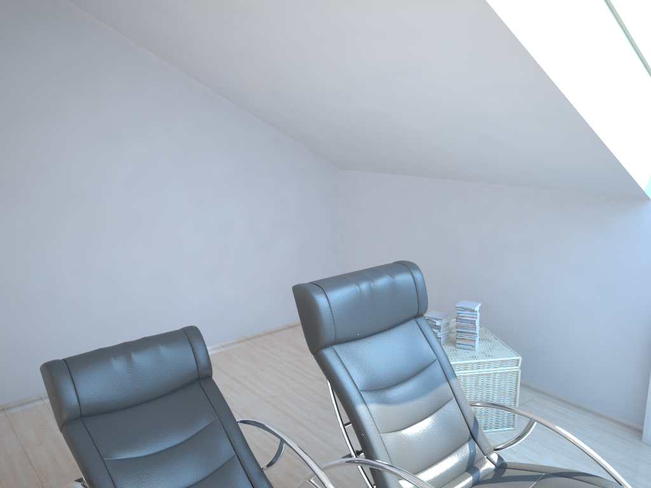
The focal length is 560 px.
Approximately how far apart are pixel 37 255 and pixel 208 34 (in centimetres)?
196

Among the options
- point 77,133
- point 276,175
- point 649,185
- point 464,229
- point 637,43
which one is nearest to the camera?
point 637,43

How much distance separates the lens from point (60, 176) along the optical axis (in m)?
3.98

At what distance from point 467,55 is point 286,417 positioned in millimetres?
2589

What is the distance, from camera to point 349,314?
8.63ft

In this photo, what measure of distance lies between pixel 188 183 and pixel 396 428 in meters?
2.83

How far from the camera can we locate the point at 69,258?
4.10 meters

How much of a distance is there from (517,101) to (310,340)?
157 centimetres

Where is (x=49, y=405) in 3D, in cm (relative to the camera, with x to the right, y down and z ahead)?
(-198, 116, 405)

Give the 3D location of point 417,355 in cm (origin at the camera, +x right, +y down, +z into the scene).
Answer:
(46, 56, 281)

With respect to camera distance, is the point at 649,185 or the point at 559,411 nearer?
the point at 649,185

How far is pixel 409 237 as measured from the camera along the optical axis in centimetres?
499

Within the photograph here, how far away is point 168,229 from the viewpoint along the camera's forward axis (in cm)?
455

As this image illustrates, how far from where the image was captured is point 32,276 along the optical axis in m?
3.96

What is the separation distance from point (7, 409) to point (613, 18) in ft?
14.7

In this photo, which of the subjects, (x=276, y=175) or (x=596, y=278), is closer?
(x=596, y=278)

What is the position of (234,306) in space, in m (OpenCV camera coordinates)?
(-0.82, 0.56, 5.08)

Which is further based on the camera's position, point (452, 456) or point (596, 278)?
point (596, 278)

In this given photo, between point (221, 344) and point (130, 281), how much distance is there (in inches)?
41.7

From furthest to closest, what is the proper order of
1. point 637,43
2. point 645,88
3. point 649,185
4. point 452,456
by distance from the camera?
point 649,185 → point 645,88 → point 637,43 → point 452,456

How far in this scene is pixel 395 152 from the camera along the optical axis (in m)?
4.37

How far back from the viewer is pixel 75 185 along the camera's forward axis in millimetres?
4049

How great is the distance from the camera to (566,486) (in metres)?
2.30
